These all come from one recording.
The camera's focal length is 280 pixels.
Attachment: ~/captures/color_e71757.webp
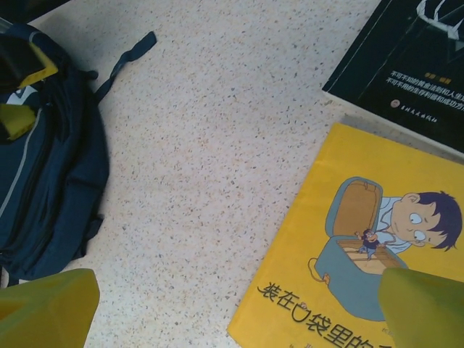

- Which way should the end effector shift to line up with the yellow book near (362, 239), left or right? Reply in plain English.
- Horizontally, the yellow book near (362, 239) is offset from the gripper to the right.
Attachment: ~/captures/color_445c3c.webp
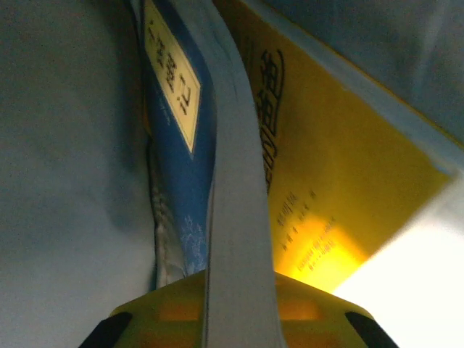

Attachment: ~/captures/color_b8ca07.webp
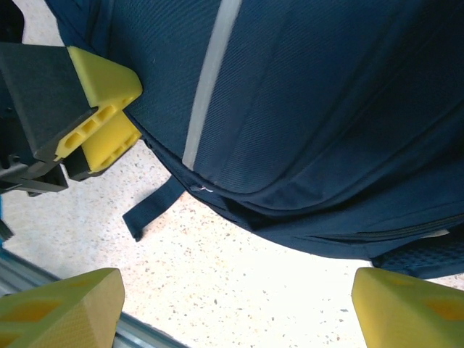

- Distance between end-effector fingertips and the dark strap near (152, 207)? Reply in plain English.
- The straight-line distance between the gripper tips and the dark strap near (152, 207) is 23 cm.
